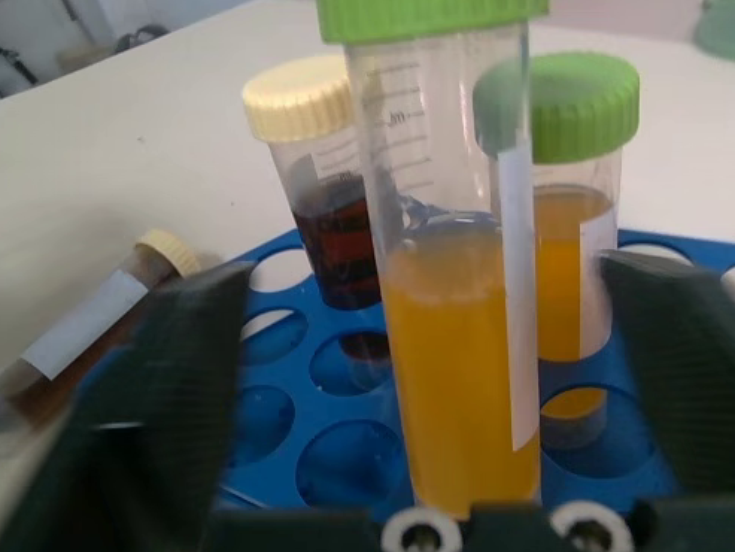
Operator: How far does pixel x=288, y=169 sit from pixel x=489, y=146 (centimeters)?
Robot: Measured in 3D, the distance from pixel x=489, y=146 to pixel x=288, y=169 is 9.0 cm.
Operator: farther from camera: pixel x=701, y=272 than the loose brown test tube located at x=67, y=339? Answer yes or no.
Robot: No.
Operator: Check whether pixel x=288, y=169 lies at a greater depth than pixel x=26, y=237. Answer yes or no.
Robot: No.
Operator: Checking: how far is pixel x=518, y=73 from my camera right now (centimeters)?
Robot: The estimated depth of pixel x=518, y=73 from the camera is 8.5 cm.
